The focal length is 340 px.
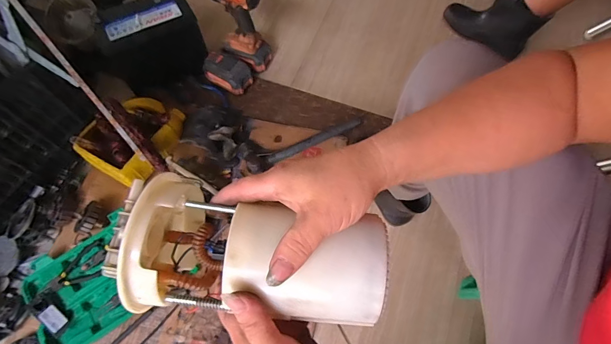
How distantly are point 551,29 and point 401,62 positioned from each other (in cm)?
51.6

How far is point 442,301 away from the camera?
2.543 ft

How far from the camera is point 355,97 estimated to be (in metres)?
1.01

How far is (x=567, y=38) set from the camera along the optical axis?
3.749 ft

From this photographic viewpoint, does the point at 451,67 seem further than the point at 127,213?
Yes

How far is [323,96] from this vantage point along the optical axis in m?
1.00

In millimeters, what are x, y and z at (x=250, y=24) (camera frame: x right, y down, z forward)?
(-145, -391, 904)

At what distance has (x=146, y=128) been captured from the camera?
79.9 centimetres

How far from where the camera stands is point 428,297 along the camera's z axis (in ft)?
2.55

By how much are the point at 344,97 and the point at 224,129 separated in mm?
367

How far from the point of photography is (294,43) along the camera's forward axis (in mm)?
1085

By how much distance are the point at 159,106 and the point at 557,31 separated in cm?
127.8

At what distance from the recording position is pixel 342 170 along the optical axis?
25.6 cm

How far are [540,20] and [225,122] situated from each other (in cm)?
91.4

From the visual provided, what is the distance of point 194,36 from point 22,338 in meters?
0.80

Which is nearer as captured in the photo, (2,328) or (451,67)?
(451,67)

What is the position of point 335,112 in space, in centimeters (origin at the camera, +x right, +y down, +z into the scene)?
(8.5, -17.0, 97.5)

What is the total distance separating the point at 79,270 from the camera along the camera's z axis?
767 mm

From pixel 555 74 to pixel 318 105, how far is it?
715 mm

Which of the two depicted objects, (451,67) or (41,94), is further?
(41,94)

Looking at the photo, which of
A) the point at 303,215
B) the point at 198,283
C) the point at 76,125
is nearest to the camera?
the point at 303,215

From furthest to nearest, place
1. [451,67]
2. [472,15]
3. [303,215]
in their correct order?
[472,15] > [451,67] > [303,215]

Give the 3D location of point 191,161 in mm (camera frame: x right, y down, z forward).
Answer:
(-292, -26, 877)
